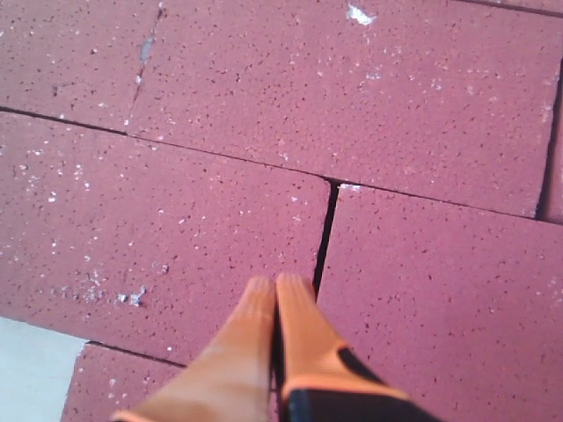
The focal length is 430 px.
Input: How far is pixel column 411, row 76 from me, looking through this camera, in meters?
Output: That's 0.254 meters.
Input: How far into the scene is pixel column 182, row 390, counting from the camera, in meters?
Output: Depth: 0.066 meters.
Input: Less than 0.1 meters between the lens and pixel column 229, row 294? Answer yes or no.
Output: no
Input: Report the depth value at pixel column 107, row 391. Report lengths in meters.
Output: The depth is 0.238 meters.
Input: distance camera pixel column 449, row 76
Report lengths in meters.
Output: It's 0.252 meters away.
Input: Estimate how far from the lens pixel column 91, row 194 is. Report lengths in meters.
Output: The depth is 0.256 meters.
